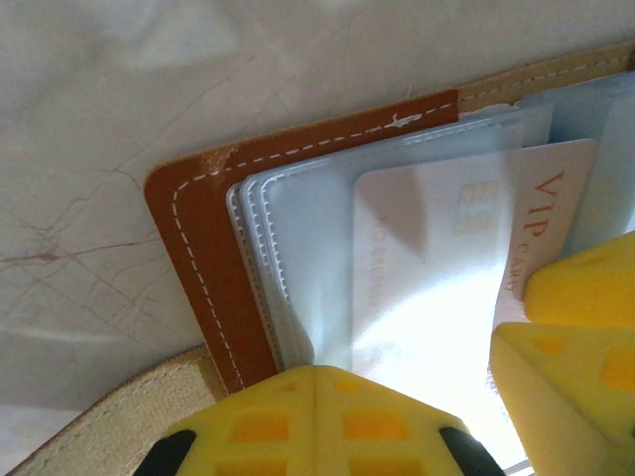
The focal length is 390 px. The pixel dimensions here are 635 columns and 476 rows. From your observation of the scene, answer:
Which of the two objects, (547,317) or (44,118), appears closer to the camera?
(44,118)

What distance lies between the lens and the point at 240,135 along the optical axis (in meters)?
0.066

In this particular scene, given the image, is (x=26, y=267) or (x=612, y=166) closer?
(x=26, y=267)

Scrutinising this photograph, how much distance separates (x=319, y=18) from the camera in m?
0.062

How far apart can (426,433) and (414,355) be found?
0.036 m

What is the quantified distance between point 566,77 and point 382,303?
0.061m

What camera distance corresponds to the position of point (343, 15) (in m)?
0.063

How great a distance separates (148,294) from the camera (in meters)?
0.074

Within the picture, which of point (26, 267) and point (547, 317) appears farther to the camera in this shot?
point (547, 317)

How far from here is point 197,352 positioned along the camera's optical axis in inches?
3.27

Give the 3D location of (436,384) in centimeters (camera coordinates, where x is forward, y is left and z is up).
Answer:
(10.5, -3.4, -3.9)

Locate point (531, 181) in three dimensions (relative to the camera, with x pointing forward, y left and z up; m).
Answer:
(0.080, -0.045, 0.012)

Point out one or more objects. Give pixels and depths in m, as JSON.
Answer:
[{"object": "pocket", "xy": [427, 258], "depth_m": 0.081}]

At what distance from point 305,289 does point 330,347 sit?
0.060ft

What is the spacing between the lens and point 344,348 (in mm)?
88

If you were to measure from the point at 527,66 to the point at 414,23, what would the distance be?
27 mm

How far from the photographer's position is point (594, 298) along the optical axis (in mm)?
85

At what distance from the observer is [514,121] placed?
0.244 feet
